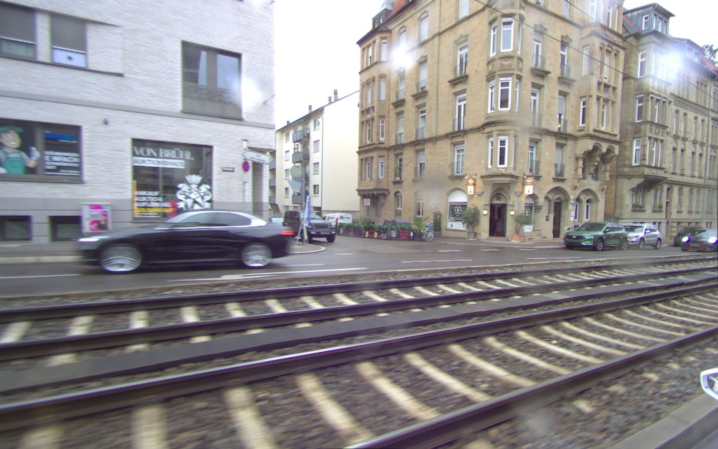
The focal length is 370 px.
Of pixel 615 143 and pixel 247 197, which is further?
pixel 615 143

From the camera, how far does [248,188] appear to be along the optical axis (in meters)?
15.3

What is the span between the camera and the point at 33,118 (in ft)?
38.3

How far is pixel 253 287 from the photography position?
6.76 metres

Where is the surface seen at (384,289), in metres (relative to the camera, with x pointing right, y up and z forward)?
(0.47, -1.24, 7.61)

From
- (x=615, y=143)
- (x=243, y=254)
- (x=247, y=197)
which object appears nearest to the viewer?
(x=243, y=254)

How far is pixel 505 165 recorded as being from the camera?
2318 centimetres

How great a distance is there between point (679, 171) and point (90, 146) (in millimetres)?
48410

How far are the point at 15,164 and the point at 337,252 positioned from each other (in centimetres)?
1059

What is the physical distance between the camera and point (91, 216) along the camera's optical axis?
1228cm

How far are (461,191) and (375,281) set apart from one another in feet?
66.7

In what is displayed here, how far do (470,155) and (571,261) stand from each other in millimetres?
14165

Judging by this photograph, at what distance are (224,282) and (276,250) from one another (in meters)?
3.22

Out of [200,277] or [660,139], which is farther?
[660,139]

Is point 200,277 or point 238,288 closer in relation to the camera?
point 238,288

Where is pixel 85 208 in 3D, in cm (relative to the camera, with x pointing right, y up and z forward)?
(-914, 60, 1219)

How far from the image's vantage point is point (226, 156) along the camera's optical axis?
48.0 feet

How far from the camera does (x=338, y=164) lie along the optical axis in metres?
47.2

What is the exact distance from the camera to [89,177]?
12.4 m

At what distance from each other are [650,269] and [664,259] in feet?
11.3

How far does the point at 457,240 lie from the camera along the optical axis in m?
23.0

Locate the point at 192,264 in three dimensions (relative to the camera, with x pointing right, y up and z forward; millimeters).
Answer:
(-4399, -941, 9580)

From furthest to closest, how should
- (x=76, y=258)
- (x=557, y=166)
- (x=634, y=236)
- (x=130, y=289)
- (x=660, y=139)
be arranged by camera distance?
(x=660, y=139), (x=557, y=166), (x=634, y=236), (x=76, y=258), (x=130, y=289)
